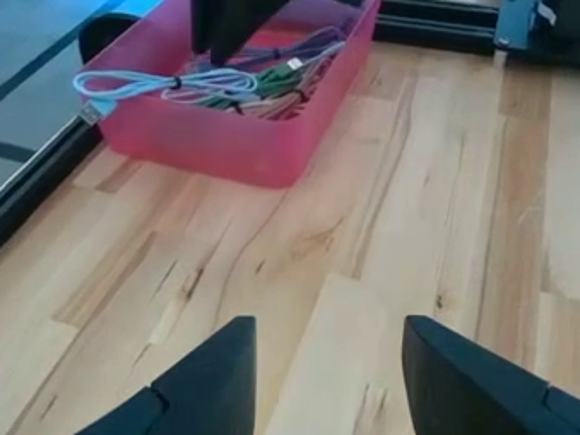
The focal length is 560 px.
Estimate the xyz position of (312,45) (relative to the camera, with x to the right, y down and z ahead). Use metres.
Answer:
(0.021, -0.168, 0.553)

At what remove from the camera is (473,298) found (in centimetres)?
35.0

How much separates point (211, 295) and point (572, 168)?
0.298m

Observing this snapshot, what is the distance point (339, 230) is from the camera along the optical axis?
0.398 m

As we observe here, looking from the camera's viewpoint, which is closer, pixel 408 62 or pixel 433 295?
pixel 433 295

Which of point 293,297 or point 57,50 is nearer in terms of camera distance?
point 293,297

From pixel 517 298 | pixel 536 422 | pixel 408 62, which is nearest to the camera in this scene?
pixel 536 422

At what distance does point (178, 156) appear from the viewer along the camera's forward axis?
438mm

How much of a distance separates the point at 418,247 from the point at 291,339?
0.375ft

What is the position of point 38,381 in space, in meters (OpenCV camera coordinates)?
(-0.147, 0.096, 0.316)

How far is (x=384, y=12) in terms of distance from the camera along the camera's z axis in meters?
0.622

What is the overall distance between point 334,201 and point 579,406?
0.353 metres

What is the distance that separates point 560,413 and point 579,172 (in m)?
0.420

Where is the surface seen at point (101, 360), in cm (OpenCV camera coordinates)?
(-11.3, 8.6, 32.5)

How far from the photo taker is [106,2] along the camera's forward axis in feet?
9.076

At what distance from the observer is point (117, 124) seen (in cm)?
43.4

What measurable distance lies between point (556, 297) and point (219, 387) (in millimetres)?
329

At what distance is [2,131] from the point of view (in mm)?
1954

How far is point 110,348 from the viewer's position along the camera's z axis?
1.086 feet

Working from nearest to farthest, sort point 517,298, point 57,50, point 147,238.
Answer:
point 517,298
point 147,238
point 57,50

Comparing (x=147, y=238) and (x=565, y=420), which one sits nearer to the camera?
(x=565, y=420)

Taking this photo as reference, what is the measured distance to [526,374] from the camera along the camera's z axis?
0.079 metres

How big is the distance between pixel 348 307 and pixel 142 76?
0.898 ft
